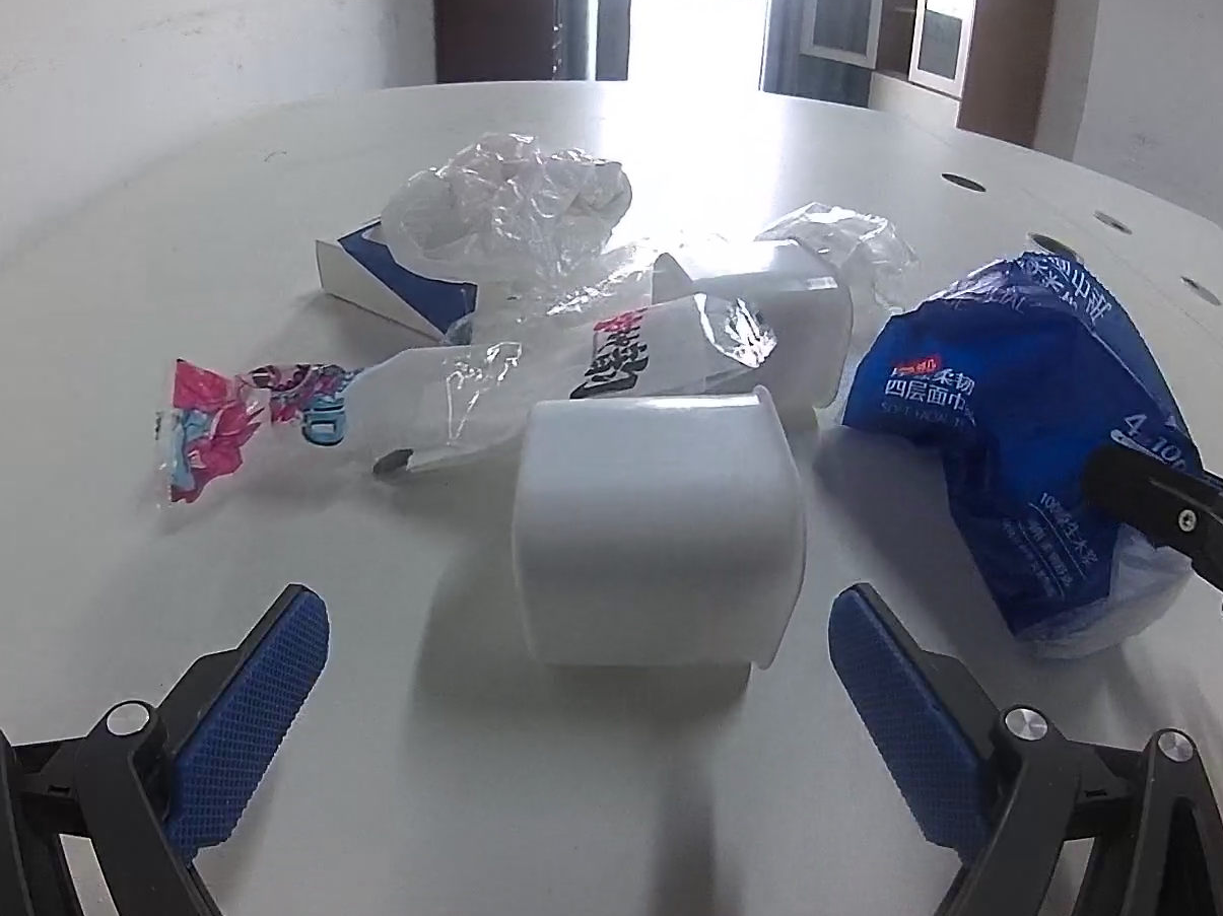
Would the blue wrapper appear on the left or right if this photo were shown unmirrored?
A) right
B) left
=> A) right
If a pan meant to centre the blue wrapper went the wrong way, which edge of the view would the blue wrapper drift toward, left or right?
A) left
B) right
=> B) right
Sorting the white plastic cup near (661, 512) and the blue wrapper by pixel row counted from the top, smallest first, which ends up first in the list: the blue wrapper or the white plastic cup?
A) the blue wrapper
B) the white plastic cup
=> A) the blue wrapper
